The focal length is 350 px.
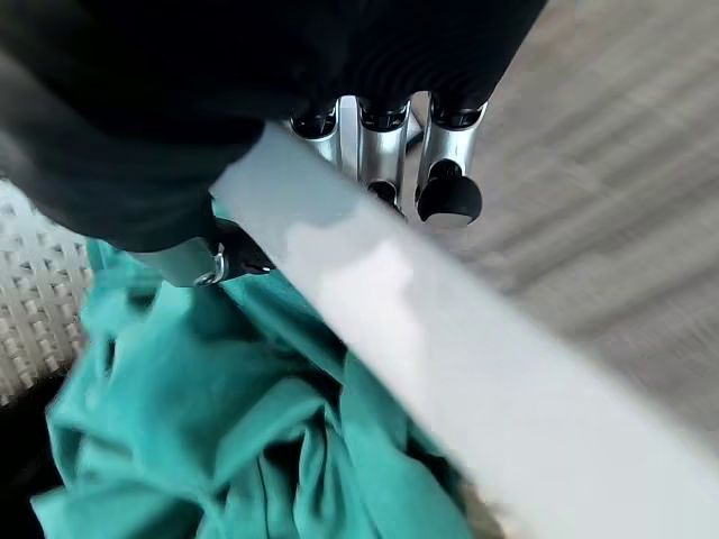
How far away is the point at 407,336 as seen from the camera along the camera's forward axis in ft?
0.247

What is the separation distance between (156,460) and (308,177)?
0.098 m

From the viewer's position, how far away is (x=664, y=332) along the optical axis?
1.632 ft

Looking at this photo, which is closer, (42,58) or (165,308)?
(42,58)

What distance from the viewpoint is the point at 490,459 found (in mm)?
70

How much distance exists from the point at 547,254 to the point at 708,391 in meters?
0.277

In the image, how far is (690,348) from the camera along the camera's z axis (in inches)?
18.76

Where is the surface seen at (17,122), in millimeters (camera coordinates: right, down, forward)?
(-43, -21, 47)

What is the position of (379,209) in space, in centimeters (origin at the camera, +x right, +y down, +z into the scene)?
(0.8, -1.8, 8.1)

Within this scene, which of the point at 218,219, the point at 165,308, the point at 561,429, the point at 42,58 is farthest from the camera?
the point at 165,308

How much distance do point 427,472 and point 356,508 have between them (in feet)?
0.087

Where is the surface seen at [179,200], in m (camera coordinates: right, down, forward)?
(-0.032, -0.017, 0.070)

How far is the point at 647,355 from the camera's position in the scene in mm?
496

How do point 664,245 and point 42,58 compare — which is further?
point 664,245

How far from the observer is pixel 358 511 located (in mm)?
107

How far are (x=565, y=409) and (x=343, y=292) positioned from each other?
49 mm

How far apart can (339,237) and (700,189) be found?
717 mm

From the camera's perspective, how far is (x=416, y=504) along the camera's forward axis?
9.7 cm

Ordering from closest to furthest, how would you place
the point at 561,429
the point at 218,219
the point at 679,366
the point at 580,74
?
the point at 561,429
the point at 218,219
the point at 679,366
the point at 580,74

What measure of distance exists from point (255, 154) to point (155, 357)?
0.256 ft

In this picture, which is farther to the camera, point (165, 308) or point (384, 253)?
point (165, 308)

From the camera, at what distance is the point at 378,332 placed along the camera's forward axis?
7.7cm

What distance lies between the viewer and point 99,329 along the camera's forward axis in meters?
0.140
